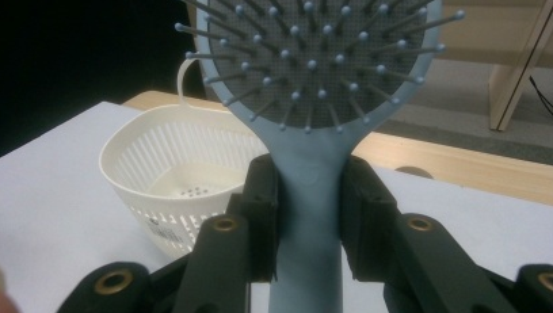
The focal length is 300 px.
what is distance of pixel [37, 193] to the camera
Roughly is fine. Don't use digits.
three hundred seventy-five millimetres
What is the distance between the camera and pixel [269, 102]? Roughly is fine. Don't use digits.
eighty-two millimetres
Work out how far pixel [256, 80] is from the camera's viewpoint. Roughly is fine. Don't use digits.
eighty-two millimetres
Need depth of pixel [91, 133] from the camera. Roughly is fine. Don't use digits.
four hundred eighty millimetres
